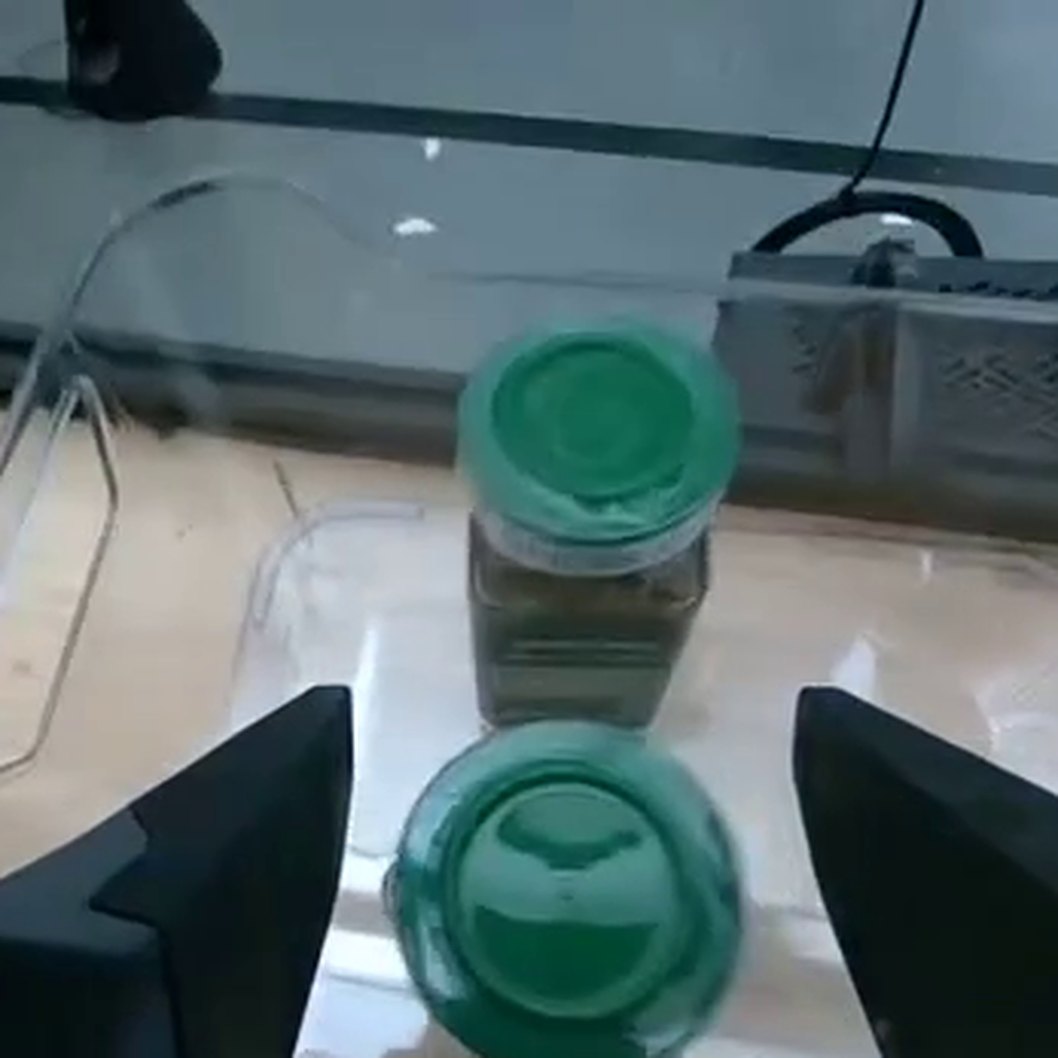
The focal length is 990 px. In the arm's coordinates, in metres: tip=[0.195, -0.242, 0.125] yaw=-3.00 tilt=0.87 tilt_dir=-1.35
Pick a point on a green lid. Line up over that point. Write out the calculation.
Green lid: at (568, 873)
Spot straight below the gripper: (575, 793)
Error right in the image ≈ -0.002 m
Error up in the image ≈ -0.011 m
Image right, in the arm's axes = (cos(yaw), sin(yaw)) = (cos(-3.00), sin(-3.00)) = (-0.990, -0.141)
Image up, in the arm's axes = (-sin(yaw), cos(yaw)) = (0.141, -0.990)
Move = error right × image right + error up × image up = -0.002 × (-0.990, -0.141) + (-0.011) × (0.141, -0.990) = (0.000, 0.011) m
Goal = tip + move = (0.195, -0.242) + (0.000, 0.011) = (0.195, -0.231) m
Distance to move = √(0.000² + 0.011²) = 0.011 m
Already lined up (within 0.02 m)? 0.011 < 0.02, so yes
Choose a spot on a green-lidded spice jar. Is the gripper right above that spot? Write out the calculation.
Green-lidded spice jar: at (602, 410)
Spot straight below the gripper: (575, 793)
Error right in the image ≈ 0.007 m
Error up in the image ≈ 0.062 m
Image right, in the arm's axes = (cos(yaw), sin(yaw)) = (cos(-3.00), sin(-3.00)) = (-0.990, -0.141)
Image up, in the arm's axes = (-sin(yaw), cos(yaw)) = (0.141, -0.990)
Move = error right × image right + error up × image up = 0.007 × (-0.990, -0.141) + 0.062 × (0.141, -0.990) = (0.002, -0.062) m
Goal = tip + move = (0.195, -0.242) + (0.002, -0.062) = (0.197, -0.304) m
Distance to move = √(0.002² + (-0.062)²) = 0.062 m
Lined up (within 0.02 m)? 0.062 ≥ 0.02, so no
